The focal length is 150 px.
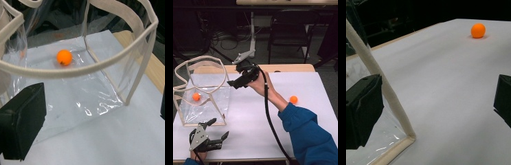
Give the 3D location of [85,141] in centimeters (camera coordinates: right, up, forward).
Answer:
(0.7, -12.0, 30.0)

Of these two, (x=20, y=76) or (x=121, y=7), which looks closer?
(x=20, y=76)

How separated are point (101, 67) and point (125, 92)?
246mm

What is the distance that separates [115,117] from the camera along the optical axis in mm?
331

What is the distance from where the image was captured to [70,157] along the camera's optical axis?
0.929 ft

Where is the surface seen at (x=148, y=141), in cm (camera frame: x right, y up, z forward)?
(14.0, -12.4, 30.5)

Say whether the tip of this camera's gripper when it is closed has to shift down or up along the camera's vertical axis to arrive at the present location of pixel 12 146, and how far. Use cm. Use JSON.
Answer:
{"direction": "down", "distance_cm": 2.2}

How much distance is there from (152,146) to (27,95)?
30.7 centimetres

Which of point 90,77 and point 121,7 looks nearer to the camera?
point 121,7

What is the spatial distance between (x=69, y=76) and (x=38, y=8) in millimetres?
187

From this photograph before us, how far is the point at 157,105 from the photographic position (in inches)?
13.89

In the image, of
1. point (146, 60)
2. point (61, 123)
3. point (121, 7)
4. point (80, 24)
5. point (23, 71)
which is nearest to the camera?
point (23, 71)

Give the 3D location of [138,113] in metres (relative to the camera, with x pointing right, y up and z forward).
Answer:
(0.130, -0.073, 0.339)

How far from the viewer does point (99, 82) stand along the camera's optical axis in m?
0.385

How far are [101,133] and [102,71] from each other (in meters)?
0.166

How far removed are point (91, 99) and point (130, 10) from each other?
0.680 feet

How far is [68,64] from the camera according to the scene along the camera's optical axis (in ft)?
1.344

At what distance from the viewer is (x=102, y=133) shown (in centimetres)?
31.1

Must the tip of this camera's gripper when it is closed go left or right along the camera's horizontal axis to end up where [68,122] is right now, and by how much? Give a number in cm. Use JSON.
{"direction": "left", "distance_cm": 4.5}

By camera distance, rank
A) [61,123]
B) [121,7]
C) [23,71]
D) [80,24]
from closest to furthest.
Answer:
[23,71] < [121,7] < [61,123] < [80,24]

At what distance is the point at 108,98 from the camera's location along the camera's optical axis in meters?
0.358

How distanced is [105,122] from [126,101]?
69mm

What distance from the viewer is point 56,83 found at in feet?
1.233

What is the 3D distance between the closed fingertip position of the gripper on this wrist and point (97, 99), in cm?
24.7

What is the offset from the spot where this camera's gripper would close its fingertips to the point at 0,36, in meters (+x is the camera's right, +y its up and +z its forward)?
(-0.102, 0.055, 0.050)

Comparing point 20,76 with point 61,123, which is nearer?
point 20,76

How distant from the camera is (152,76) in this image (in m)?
0.426
